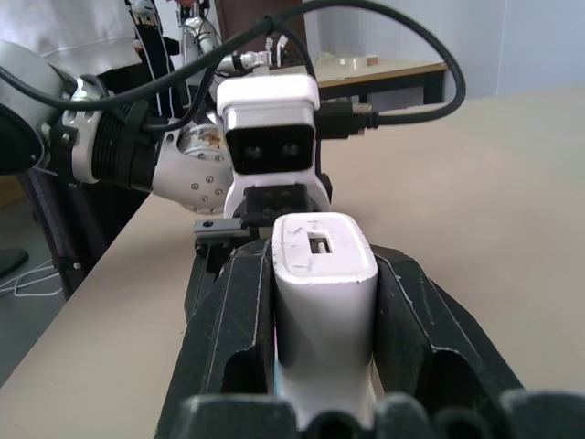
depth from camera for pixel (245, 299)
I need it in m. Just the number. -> 0.066
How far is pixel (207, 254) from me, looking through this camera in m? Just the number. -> 0.186
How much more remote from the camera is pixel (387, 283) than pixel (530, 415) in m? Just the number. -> 0.028
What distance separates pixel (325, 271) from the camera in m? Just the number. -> 0.075
